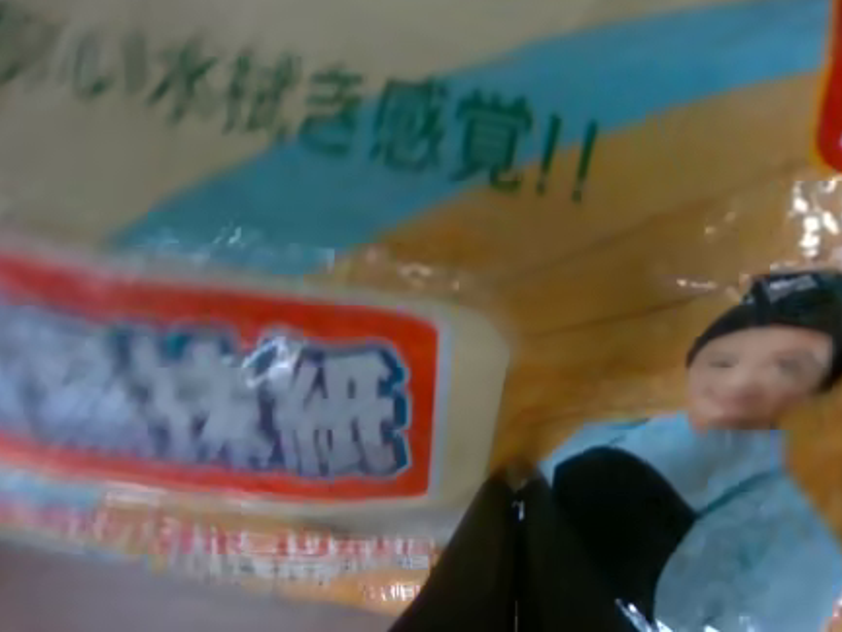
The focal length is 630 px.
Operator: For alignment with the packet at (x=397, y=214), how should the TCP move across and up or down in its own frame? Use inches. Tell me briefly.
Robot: Move the gripper 0.7 in left and 1.7 in up.
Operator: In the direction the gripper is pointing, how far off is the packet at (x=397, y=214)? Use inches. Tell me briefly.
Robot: About 0.5 in.
